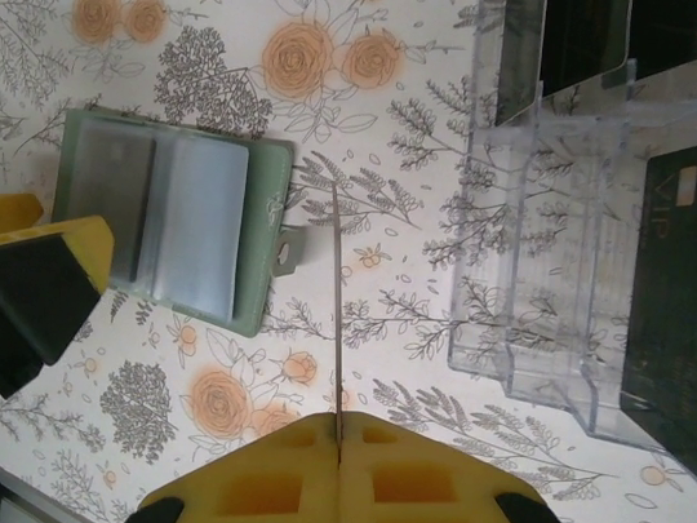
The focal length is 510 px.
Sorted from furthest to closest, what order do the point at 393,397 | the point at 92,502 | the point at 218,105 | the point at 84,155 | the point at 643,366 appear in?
the point at 92,502 → the point at 84,155 → the point at 218,105 → the point at 393,397 → the point at 643,366

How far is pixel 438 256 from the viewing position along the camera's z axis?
9.45 inches

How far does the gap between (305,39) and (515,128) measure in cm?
11.7

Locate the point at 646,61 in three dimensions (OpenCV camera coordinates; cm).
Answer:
(8.6, -5.8, 14.6)

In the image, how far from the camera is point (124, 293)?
12.06 inches

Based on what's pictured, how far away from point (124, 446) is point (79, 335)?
0.251ft

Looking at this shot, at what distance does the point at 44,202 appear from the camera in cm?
32.6

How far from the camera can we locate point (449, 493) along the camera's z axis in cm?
7.0

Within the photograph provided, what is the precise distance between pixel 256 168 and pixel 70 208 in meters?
0.131

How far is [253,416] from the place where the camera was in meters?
0.279

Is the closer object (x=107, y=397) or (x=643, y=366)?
(x=643, y=366)

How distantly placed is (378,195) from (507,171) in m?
0.061

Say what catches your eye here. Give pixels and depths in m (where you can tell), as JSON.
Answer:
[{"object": "thin credit card", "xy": [337, 310]}, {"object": "card holder", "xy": [257, 233], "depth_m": 0.270}, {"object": "clear plastic rack", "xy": [535, 260]}]

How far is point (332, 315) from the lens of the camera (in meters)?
0.260

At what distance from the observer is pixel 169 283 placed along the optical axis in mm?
287

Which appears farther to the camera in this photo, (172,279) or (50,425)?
(50,425)

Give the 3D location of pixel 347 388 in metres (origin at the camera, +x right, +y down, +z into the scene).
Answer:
(0.000, 0.064, 0.259)

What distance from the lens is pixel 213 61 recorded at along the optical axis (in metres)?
0.276
